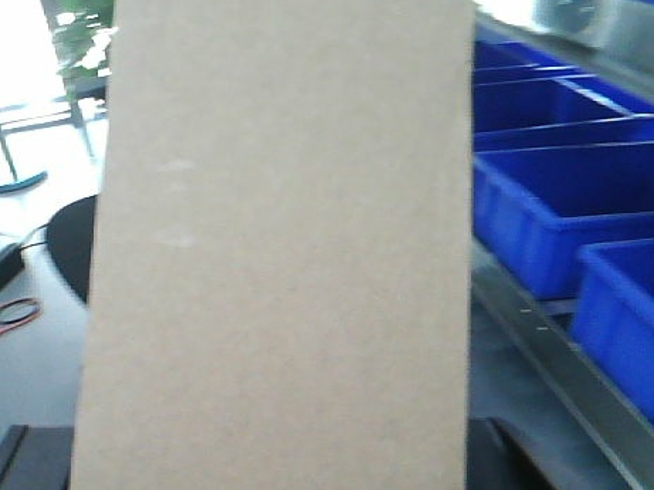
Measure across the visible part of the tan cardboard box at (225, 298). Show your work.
Real size ≈ 4.4 cm
Edge pixels: (92, 296), (469, 303)
Size in the image = sqrt((469 - 92)^2 + (303 - 296)^2) = 377 px
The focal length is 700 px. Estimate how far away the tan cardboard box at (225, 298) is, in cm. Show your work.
Distance from the camera = focal length * real size / size in the image = 700 * 4.4 / 377 = 8.2 cm
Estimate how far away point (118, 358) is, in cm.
8.2
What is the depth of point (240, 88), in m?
0.086
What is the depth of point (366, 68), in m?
0.087
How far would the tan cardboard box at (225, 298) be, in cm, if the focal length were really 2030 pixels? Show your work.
Distance from the camera = focal length * real size / size in the image = 2030 * 4.4 / 377 = 23.7 cm
